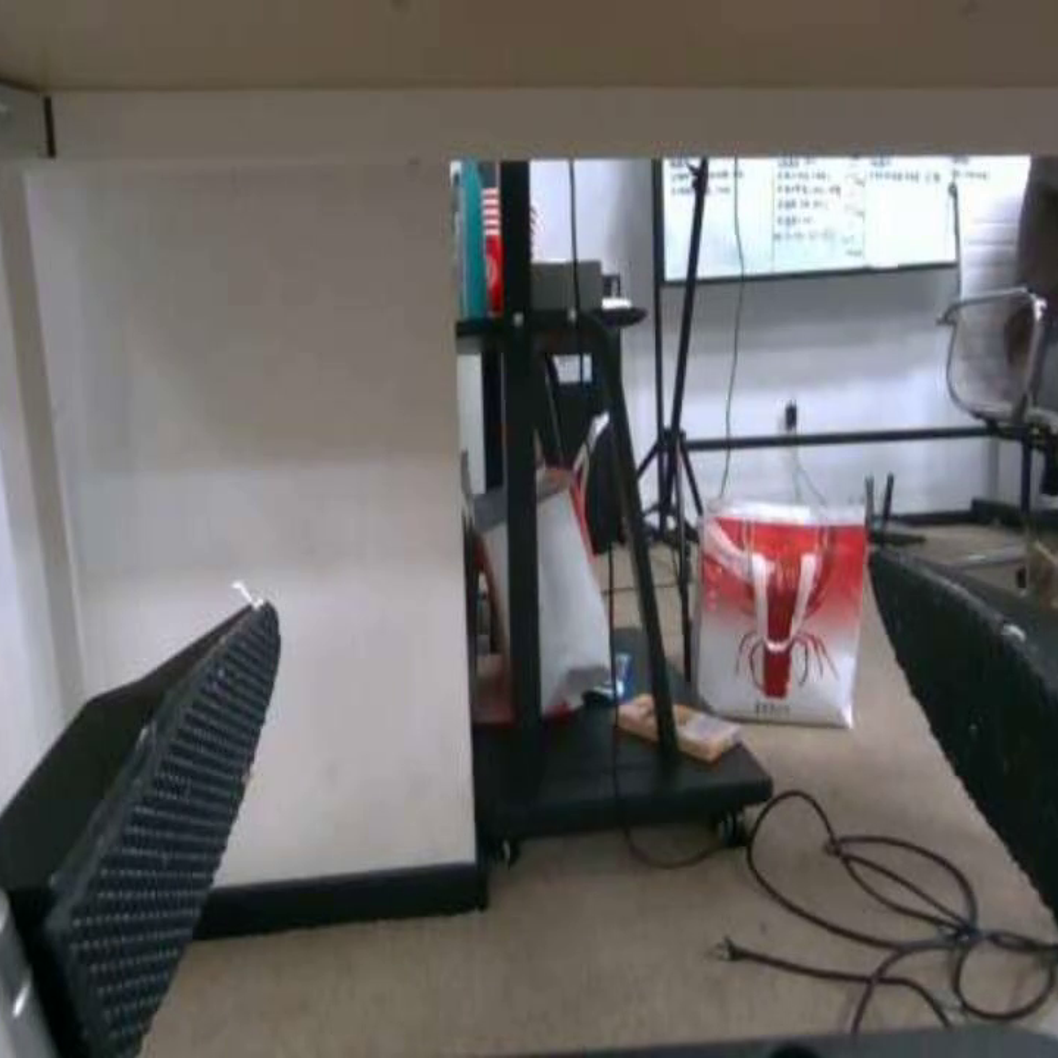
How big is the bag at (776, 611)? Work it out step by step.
Physical span ≈ 29.2 cm
Edges: (697, 607), (860, 617)
Apparent span = √((860 − 697)² + (617 − 607)²) = 163 px
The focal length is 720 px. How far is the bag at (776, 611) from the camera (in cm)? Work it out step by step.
Distance = focal length × physical span / apparent span = 720 × 29.2 / 163 = 129.0 cm
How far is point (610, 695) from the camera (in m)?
1.225
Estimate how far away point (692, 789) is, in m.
0.971
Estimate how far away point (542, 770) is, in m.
1.023
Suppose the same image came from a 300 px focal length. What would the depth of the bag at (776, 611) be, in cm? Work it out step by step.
Distance = focal length × physical span / apparent span = 300 × 29.2 / 163 = 53.7 cm
